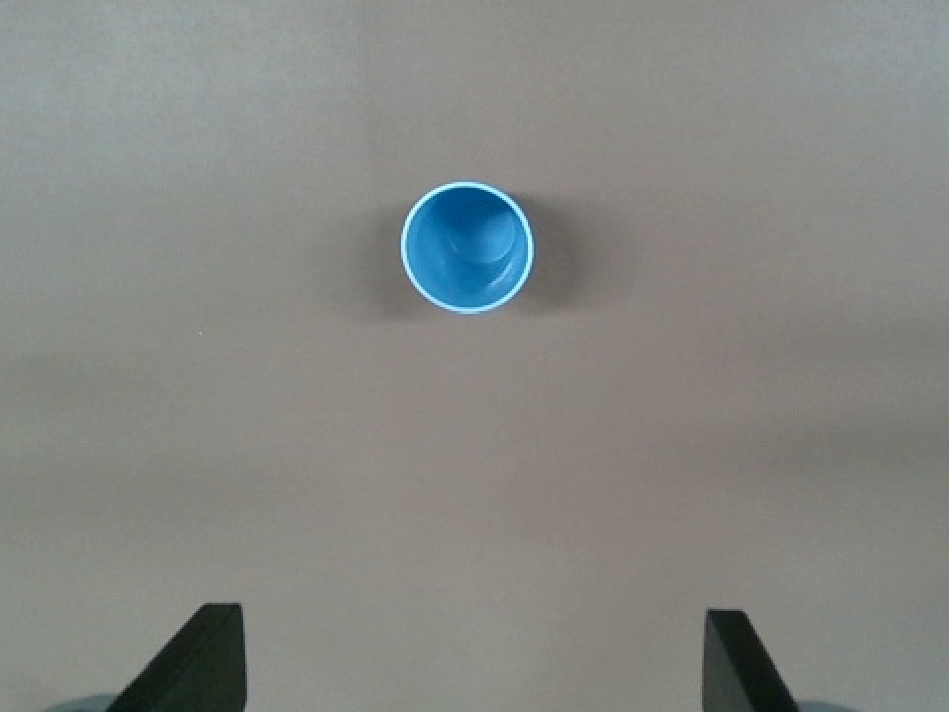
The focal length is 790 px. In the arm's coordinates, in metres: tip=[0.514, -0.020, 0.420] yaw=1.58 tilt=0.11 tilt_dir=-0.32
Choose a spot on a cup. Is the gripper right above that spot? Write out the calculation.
Cup: pixel (468, 235)
Spot straight below the gripper: (532, 298)
Offset right in the picture ≈ -0.046 m
Offset up in the picture ≈ 0.046 m
Picture right, in the arm's axes = (cos(yaw), sin(yaw)) = (cos(1.58), sin(1.58)) = (-0.009, 1.000)
Picture up, in the arm's axes = (-sin(yaw), cos(yaw)) = (-1.000, -0.009)
Move = offset right · picture right + offset up · picture up = -0.046 · (-0.009, 1.000) + 0.046 · (-1.000, -0.009) = (-0.046, -0.046) m
New position = tip + move = (0.514, -0.020) + (-0.046, -0.046) = (0.468, -0.066) m
Distance to move = √((-0.046)² + (-0.046)²) = 0.065 m
Lined up (within 0.02 m)? 0.065 ≥ 0.02, so no
